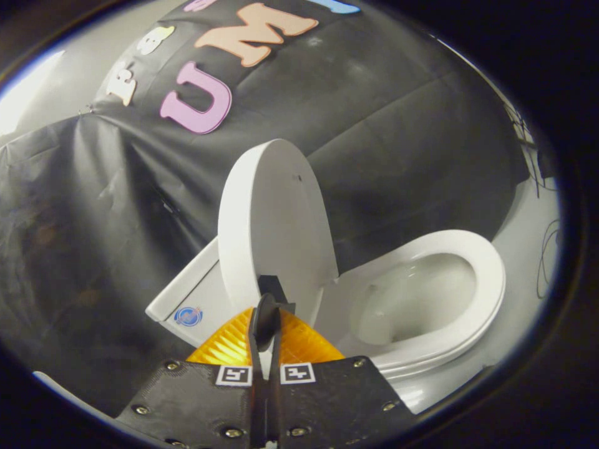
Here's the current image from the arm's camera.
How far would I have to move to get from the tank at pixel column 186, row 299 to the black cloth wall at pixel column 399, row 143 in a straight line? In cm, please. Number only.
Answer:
76.0
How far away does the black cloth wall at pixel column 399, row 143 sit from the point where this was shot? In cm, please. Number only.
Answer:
55.7
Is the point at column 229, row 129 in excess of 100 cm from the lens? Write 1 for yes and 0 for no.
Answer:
0
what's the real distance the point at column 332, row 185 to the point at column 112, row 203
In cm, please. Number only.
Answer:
95.0
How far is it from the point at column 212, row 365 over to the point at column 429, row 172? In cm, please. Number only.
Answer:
76.1
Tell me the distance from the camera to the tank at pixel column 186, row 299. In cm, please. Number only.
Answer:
34.5
